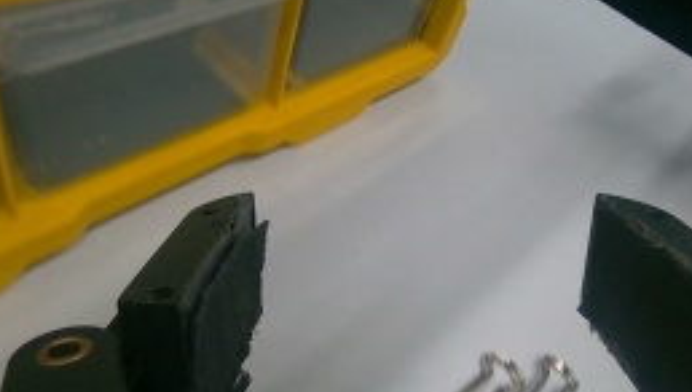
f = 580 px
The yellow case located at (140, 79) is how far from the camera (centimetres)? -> 21.3
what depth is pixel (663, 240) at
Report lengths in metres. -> 0.081
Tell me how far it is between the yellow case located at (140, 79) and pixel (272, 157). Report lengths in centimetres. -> 9.2
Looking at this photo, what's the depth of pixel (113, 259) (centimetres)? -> 23.5
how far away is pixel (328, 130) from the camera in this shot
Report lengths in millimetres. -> 316
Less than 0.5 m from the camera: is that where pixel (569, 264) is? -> Yes.
